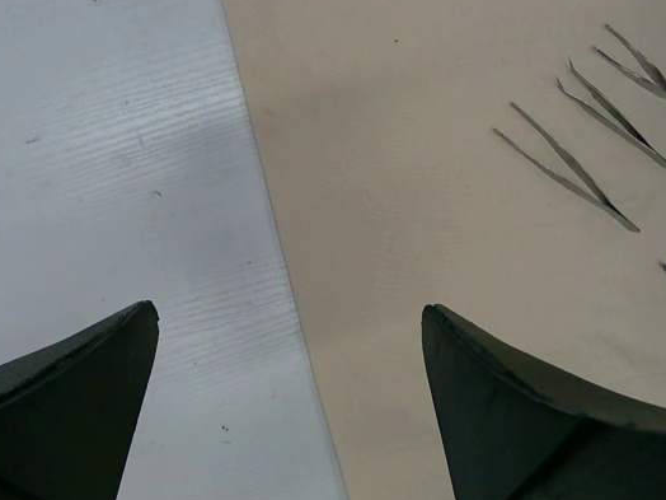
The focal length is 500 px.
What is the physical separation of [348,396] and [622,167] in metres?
0.250

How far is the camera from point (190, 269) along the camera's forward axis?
0.998 feet

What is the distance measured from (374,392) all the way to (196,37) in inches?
10.01

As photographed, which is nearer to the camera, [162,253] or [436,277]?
[162,253]

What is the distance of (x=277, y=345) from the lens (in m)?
0.327

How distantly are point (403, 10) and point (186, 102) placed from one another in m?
0.141

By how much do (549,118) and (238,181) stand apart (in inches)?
8.28

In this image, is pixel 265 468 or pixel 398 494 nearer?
pixel 265 468

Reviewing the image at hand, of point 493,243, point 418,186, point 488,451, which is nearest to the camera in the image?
point 488,451

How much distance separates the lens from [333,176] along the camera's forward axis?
12.32 inches

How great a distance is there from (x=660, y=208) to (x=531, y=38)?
161mm

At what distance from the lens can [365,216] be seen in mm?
323

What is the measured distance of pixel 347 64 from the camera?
0.989 feet

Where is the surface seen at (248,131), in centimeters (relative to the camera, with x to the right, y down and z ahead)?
(-5.0, -7.0, 29.6)

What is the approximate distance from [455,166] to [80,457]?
11.19 inches

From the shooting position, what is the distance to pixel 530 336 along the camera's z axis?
371mm

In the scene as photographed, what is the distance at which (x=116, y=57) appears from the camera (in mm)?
272

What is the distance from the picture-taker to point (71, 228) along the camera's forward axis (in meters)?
0.283

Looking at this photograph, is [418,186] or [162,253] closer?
[162,253]

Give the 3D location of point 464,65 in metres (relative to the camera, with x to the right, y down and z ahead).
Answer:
(0.082, -0.116, 0.319)

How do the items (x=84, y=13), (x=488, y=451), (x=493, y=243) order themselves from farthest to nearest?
(x=493, y=243)
(x=84, y=13)
(x=488, y=451)

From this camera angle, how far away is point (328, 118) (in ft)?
1.002

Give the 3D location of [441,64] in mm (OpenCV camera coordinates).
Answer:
(67, -115, 315)
